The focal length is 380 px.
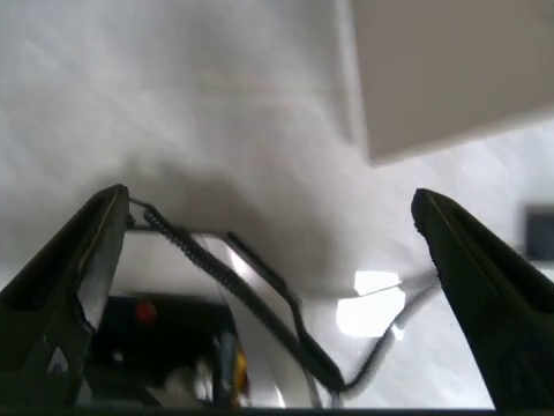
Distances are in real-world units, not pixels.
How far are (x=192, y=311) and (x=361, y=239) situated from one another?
357 mm

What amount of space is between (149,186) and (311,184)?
350 millimetres

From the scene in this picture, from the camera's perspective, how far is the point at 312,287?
79.0 cm

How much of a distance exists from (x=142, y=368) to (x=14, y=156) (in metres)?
0.607

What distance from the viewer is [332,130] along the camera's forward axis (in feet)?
2.432

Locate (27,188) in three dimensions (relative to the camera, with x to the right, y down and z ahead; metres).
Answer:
(-0.603, -0.046, 0.865)

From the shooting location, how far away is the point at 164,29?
2.513 ft

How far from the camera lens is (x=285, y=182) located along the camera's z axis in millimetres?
766

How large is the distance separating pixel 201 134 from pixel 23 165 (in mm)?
458

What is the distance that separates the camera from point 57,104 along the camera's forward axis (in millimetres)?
823

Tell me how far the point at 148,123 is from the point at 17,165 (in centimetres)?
36.1

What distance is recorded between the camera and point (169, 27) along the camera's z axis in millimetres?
765

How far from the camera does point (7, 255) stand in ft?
2.699

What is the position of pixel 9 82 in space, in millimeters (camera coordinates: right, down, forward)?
(-615, -289, 819)

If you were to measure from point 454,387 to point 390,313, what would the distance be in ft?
0.625

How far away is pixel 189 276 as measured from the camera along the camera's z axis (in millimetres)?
694

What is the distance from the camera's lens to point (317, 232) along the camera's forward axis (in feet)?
2.536

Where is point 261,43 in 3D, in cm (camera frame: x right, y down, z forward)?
(-3.1, -32.2, 74.0)
